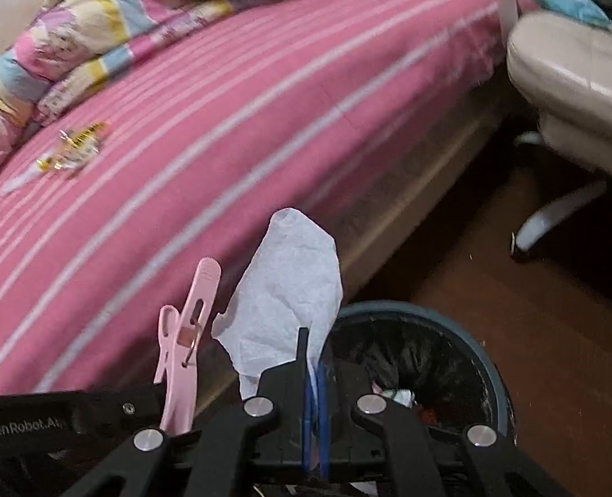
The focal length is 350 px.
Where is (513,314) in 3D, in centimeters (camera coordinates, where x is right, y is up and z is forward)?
(42.4, -13.4, 61.5)

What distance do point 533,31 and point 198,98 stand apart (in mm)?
506

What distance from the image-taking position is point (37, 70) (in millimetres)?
557

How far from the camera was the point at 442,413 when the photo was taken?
454 millimetres

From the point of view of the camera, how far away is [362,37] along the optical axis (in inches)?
16.61

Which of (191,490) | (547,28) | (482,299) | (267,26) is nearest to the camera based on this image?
(191,490)

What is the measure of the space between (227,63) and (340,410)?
52.9cm

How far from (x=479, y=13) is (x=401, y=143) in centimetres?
34.7

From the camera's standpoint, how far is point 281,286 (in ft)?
0.479

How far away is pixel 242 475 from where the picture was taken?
56 millimetres

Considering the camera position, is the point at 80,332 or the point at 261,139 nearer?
the point at 80,332

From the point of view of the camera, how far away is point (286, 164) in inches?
14.87

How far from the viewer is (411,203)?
55.1cm

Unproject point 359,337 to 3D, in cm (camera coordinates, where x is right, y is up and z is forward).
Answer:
(6.6, -11.2, 42.4)

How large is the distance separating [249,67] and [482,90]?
47.3 cm

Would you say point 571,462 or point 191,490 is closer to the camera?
point 191,490

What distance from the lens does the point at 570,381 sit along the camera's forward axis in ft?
1.621

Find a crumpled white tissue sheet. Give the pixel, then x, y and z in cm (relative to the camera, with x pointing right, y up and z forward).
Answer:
(287,286), at (-0.8, -1.6, 14.4)
